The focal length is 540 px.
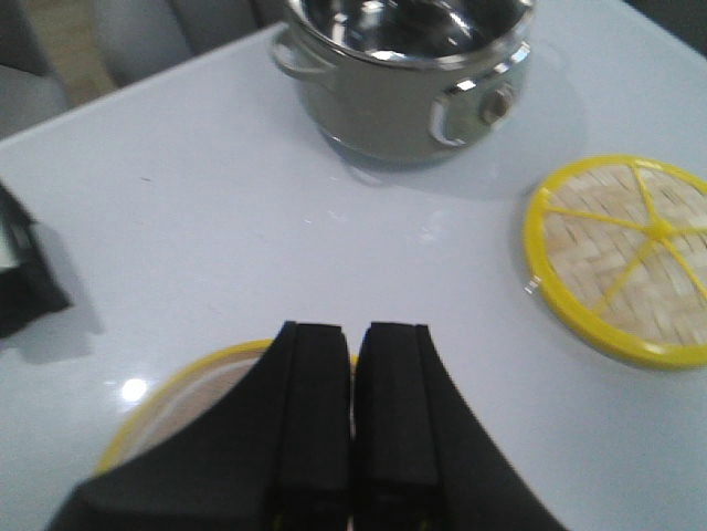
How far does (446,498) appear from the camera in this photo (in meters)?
0.068

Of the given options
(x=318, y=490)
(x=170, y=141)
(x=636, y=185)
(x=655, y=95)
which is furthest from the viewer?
(x=655, y=95)

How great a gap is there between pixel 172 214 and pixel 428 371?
0.503m

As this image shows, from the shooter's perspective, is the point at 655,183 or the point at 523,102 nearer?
the point at 655,183

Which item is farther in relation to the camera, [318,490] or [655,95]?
[655,95]

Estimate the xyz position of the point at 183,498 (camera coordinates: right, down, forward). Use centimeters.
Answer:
(-2.0, 3.0, 6.3)

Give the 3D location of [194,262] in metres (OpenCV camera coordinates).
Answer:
(-0.154, 0.021, 0.526)

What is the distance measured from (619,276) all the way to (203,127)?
0.456 m

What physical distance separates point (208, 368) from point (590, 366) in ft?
1.057

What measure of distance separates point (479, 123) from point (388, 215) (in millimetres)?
126

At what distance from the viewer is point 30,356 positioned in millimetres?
477

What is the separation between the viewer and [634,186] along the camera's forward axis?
53.5 centimetres

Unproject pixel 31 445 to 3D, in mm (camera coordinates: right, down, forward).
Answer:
(-261, 165, 440)

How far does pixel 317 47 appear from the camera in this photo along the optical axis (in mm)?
486

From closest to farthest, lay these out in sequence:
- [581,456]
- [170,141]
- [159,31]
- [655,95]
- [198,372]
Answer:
[198,372] → [581,456] → [170,141] → [655,95] → [159,31]

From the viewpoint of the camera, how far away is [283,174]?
1.915ft

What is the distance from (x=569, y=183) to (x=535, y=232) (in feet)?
0.234

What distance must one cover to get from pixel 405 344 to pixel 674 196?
0.523m

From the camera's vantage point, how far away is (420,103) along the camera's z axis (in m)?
0.490

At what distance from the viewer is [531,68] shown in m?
0.672

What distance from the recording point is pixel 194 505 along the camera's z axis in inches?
2.45

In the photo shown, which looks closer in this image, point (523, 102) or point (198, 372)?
point (198, 372)

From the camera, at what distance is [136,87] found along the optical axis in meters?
0.650
